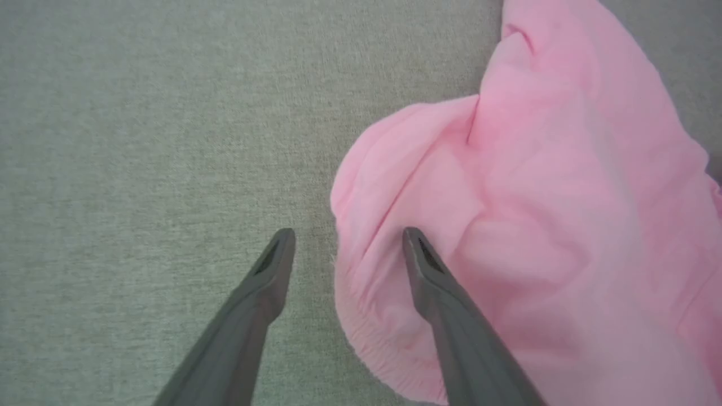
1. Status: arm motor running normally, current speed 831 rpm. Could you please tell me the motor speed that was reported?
831 rpm
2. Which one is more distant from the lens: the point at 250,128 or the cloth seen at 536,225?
Looks like the point at 250,128.
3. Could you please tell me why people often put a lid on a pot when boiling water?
A lid keeps the heat in, so the water boils faster.
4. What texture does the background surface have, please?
A fine, woven-looking texture
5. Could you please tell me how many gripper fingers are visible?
There are two gripper fingers.
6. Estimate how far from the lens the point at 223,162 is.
5.3 inches, roughly.
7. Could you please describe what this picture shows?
A crumpled pink cloth lies on a grey-green surface, with two dark gripper fingers reaching in from the bottom.
